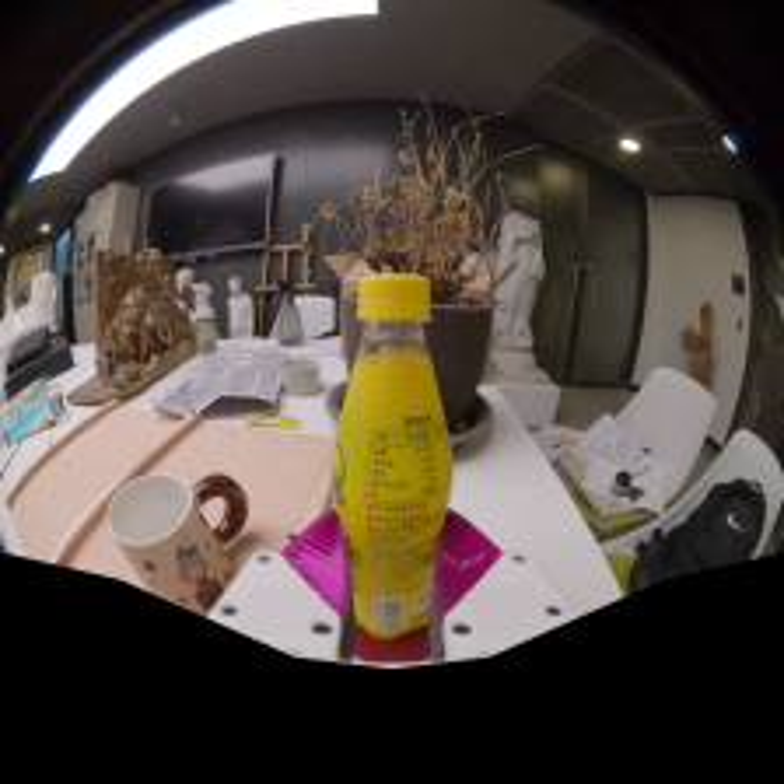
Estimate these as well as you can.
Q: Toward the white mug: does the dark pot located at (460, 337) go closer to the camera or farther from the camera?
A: Closer
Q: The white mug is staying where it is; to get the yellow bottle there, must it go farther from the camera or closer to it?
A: Farther
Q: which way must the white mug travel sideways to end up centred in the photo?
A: Right
